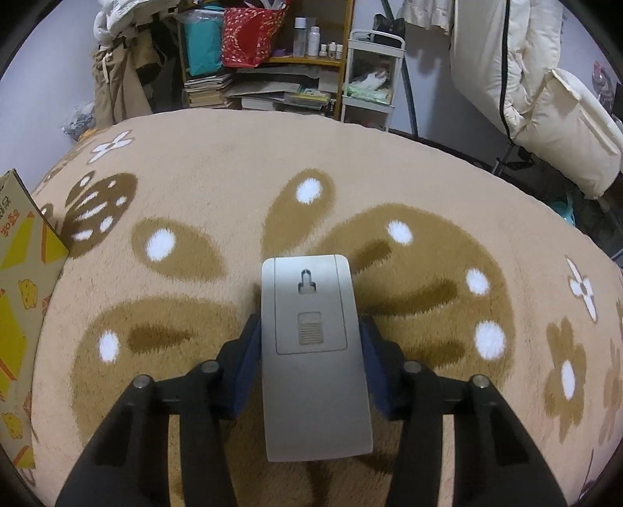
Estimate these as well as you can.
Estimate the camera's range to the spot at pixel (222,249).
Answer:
154mm.
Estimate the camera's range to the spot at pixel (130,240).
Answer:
152mm.
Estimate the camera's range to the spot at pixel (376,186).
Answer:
200mm.
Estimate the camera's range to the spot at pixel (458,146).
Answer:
993mm.
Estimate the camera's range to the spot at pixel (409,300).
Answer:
139mm.
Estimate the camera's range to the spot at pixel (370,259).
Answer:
155mm.
